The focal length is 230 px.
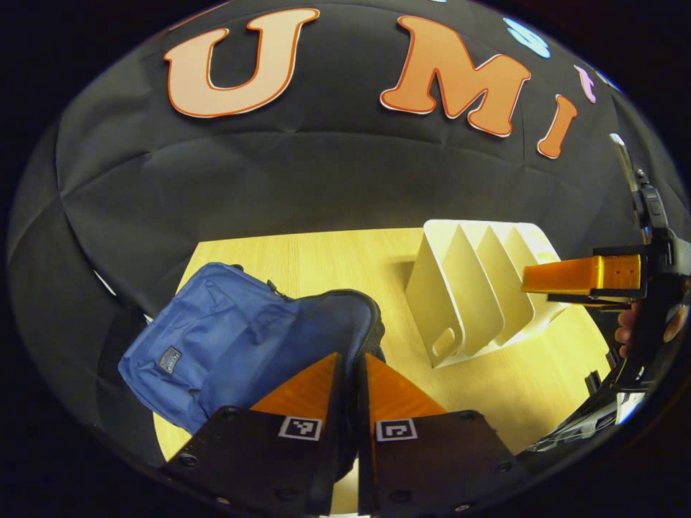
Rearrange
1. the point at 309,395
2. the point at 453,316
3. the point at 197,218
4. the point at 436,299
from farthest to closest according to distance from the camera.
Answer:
the point at 197,218 > the point at 436,299 > the point at 453,316 > the point at 309,395

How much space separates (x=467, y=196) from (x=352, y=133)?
40.0cm

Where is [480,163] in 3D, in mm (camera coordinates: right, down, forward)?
(362, -296, 496)

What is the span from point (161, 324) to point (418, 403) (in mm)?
411

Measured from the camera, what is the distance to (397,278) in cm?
54.5

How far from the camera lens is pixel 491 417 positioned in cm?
27.0

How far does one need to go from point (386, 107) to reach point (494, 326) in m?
0.511

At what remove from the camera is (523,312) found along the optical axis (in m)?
0.319

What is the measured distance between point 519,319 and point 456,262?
190 mm

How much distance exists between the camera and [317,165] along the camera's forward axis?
48.0cm

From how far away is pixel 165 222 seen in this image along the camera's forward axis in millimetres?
497

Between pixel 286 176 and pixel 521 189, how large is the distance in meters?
0.730

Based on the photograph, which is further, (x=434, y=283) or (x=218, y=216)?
(x=218, y=216)

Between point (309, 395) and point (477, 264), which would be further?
point (477, 264)

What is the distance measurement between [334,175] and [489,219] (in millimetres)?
568

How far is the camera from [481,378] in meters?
0.342

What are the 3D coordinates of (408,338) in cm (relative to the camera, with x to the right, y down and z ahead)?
(12.5, 17.9, 42.1)

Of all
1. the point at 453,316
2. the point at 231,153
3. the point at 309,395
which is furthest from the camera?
the point at 231,153

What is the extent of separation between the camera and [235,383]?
0.834 feet

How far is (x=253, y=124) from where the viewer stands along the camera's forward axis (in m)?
0.367

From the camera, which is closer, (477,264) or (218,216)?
(477,264)

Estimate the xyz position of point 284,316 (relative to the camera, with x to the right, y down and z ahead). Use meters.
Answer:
(-0.098, 0.106, 0.352)

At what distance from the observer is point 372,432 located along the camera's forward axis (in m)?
0.063
